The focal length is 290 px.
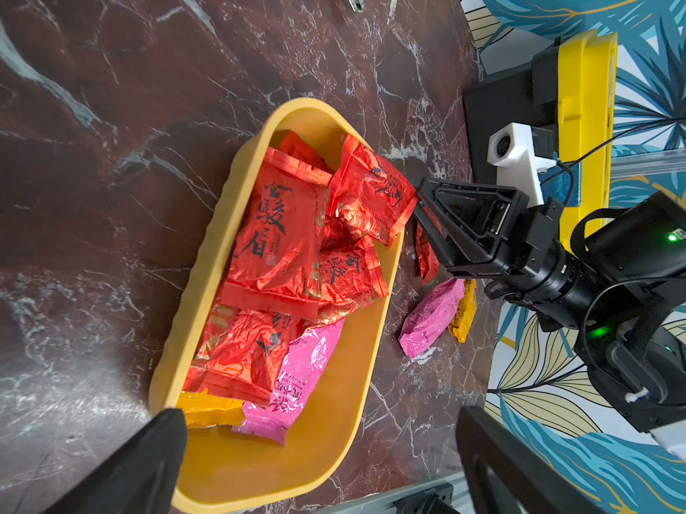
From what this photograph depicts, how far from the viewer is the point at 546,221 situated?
243mm

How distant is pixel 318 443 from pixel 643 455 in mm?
713

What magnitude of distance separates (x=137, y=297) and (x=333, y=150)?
0.17m

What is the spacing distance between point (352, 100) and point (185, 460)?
324 mm

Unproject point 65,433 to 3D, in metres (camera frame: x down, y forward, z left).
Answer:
(0.094, 0.151, 0.158)

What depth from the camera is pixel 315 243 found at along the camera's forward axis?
0.553 ft

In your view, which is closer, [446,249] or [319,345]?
[319,345]

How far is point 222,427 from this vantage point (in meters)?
0.21

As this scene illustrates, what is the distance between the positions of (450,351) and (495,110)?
1.288 ft

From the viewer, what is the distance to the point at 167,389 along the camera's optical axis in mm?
134

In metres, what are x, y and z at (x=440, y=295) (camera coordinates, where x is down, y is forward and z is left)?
(0.051, 0.428, -0.138)

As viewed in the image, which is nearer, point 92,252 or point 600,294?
point 92,252

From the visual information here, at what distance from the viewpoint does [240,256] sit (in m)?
0.15

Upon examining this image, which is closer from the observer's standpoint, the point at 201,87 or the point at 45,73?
the point at 45,73

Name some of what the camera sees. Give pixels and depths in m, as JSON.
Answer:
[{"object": "marble table", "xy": [43, 401], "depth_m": 0.143}]

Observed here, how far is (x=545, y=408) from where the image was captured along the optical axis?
70.0 cm

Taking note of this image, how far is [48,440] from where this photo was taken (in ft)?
0.48

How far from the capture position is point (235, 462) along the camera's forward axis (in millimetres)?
191
